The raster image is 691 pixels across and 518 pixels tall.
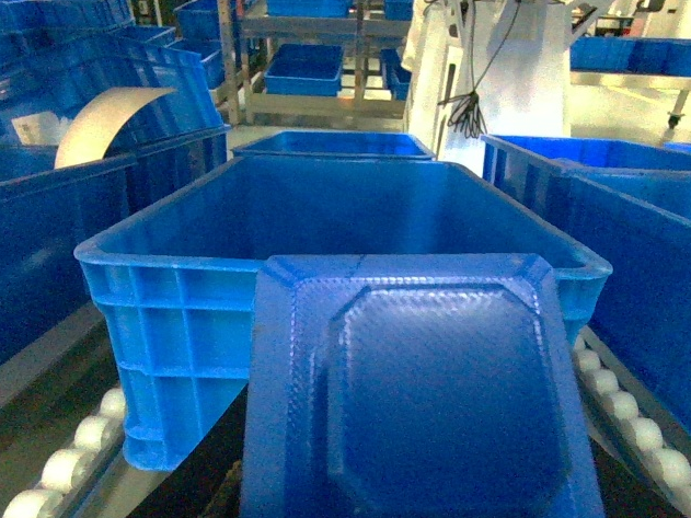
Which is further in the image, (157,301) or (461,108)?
(461,108)

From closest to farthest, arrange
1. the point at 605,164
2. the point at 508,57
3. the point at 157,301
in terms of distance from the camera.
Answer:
the point at 157,301, the point at 605,164, the point at 508,57

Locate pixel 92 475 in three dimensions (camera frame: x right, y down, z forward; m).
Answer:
(-0.188, 0.161, 0.326)

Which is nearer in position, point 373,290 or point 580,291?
point 373,290

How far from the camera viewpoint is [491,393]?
0.199 ft

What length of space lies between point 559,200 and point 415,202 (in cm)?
20.2

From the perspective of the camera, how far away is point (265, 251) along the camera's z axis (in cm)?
67.3

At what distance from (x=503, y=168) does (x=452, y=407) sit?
2.956 feet

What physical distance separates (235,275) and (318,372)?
19.2 cm

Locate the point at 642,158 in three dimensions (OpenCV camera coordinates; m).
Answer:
(0.634, -0.216, 0.932)

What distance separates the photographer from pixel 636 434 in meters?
0.366

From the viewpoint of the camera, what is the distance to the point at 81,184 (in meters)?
0.521

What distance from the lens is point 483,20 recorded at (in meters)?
1.190

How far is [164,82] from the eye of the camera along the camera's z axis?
2.642 feet

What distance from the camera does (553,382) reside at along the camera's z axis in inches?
2.38

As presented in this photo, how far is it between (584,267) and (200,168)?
797 millimetres

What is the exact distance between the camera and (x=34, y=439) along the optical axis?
349mm
